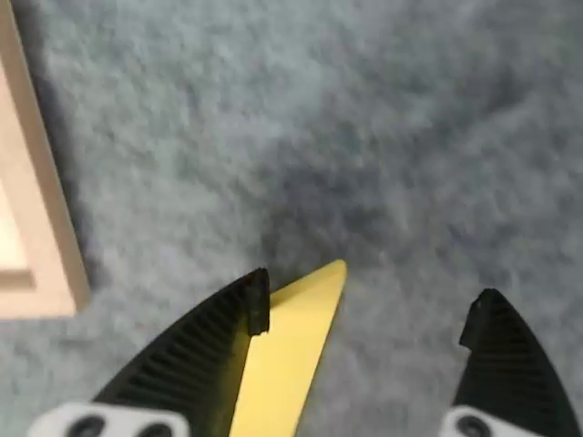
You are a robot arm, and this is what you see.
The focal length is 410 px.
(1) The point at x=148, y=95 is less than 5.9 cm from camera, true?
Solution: no
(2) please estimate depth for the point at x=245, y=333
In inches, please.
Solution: around 4.2 in
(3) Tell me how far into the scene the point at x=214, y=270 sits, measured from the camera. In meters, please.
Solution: around 0.127 m
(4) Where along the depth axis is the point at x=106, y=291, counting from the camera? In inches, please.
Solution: around 5.1 in
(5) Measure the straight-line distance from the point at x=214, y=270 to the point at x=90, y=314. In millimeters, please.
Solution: around 45 mm
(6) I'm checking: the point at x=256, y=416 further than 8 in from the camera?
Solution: no
